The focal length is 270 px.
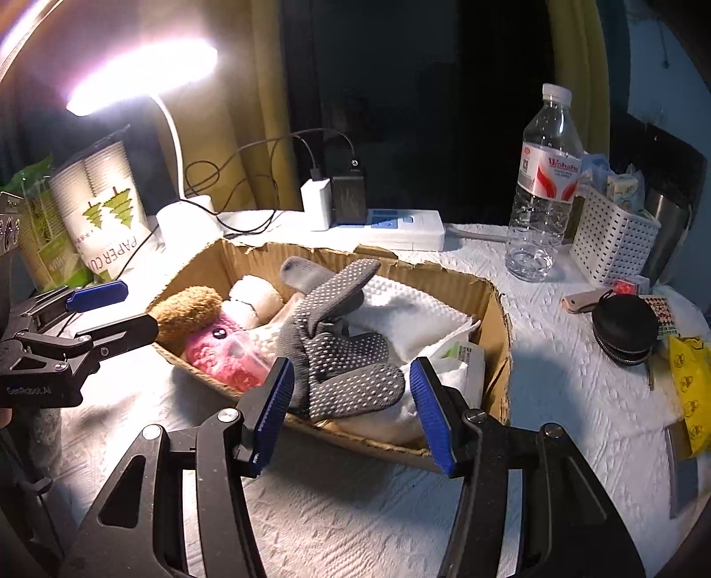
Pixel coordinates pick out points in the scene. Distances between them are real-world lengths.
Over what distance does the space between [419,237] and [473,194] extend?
467mm

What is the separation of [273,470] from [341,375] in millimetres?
94

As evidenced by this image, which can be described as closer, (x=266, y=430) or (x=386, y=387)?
(x=266, y=430)

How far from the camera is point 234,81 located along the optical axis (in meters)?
0.36

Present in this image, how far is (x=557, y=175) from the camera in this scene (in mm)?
192

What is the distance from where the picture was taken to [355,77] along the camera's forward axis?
50.9 centimetres

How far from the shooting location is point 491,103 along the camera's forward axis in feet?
1.62

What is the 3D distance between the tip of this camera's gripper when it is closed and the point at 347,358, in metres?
0.02

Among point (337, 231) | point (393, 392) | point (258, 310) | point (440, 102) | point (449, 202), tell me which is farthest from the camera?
point (449, 202)

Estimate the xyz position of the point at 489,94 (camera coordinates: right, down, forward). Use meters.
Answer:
(0.339, -0.482, 0.481)

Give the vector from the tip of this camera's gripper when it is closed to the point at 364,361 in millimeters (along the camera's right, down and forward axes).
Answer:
(6, 3, 23)

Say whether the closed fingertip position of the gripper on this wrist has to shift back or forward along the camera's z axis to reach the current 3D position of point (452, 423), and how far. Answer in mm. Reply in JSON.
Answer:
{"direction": "back", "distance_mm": 56}

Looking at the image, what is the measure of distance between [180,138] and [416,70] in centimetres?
53.9

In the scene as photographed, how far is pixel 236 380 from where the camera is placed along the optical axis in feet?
0.56

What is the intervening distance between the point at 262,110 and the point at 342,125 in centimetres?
23.8

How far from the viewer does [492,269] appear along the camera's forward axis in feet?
0.98

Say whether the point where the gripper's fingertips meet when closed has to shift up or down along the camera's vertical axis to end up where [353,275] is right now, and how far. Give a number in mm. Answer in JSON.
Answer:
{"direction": "up", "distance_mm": 46}

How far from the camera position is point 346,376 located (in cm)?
12.5

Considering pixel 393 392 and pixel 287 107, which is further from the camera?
pixel 287 107

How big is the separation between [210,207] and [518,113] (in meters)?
0.73

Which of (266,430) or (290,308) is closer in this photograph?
(266,430)

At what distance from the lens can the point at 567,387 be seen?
0.17 meters

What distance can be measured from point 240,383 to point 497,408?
162mm

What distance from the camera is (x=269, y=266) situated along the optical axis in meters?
0.25

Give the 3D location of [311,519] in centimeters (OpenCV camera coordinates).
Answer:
(-2.5, 14.0, 12.4)

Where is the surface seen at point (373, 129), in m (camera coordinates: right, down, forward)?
(0.054, -0.397, 0.588)

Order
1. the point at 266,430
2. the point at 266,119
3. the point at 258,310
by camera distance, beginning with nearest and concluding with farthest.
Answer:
the point at 266,430
the point at 258,310
the point at 266,119
